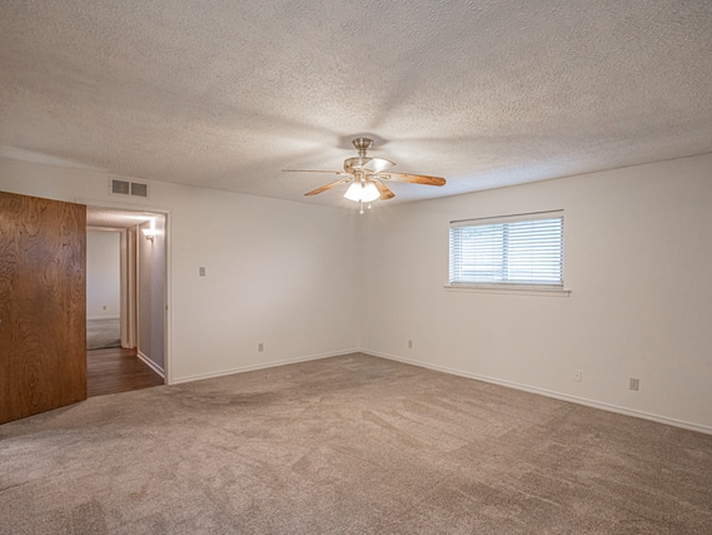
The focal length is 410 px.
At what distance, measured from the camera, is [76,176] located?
419cm

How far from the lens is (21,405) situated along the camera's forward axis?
3.69 m

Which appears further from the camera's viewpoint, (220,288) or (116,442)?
(220,288)

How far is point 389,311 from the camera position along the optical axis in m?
6.07

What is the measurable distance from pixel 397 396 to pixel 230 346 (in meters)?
2.26

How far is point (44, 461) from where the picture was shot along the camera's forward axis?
283 cm

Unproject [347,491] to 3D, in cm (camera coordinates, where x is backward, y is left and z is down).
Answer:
(-242, 5, 132)

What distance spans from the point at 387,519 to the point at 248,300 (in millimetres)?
3712

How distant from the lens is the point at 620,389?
375cm

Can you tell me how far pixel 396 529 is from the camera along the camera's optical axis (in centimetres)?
206

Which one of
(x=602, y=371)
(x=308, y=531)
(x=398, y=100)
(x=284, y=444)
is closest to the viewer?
(x=308, y=531)

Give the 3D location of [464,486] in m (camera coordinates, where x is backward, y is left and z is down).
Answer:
(-2.46, -0.66, 1.33)

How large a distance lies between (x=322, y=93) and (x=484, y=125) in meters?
1.18

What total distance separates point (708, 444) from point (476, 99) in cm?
313

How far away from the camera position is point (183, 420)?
3.59 meters

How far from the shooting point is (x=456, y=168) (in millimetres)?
3919

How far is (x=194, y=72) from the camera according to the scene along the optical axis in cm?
214

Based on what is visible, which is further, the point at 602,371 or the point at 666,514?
the point at 602,371

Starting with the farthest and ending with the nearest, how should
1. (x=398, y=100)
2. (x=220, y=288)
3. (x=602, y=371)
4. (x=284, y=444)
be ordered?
(x=220, y=288)
(x=602, y=371)
(x=284, y=444)
(x=398, y=100)

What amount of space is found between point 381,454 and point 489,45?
8.54 feet

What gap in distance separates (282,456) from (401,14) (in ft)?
8.94

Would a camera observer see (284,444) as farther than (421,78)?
Yes

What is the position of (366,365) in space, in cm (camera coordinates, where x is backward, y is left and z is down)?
(-562, -14, 134)
